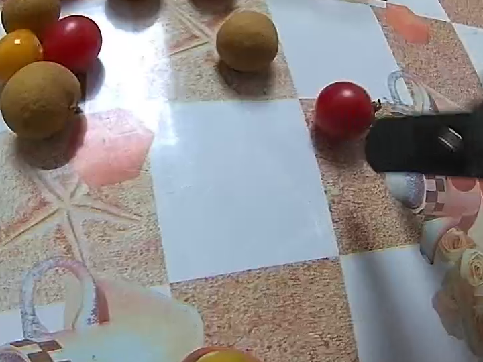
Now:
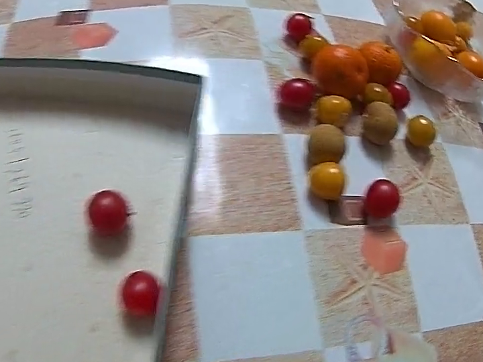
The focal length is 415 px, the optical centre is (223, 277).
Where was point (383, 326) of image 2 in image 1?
[89, 274]
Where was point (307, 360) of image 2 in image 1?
out of view
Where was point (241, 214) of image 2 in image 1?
out of view
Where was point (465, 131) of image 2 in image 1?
out of view
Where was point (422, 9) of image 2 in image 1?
out of view
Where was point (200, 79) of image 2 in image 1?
out of view
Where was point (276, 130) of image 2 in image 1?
out of view
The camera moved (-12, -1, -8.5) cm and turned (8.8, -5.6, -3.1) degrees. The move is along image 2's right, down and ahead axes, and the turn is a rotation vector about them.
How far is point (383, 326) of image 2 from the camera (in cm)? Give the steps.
Match in image 1: (89, 274)
Lens distortion: too large to triangulate
Depth ≈ 21.8 cm
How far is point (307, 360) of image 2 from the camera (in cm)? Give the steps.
Match in image 1: out of view, so can't triangulate
Depth ≈ 20.7 cm
